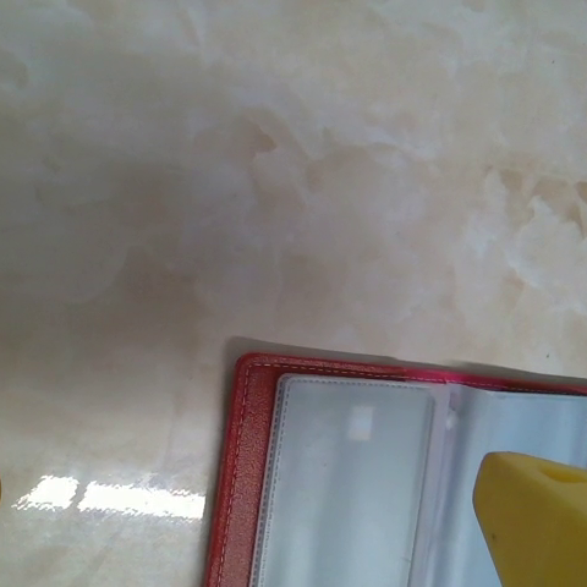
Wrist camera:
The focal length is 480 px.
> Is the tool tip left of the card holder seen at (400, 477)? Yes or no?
Yes.
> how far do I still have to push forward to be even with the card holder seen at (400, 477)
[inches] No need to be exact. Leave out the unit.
2
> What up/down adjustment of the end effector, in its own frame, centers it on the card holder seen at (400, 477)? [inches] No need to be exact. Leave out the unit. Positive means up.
-2
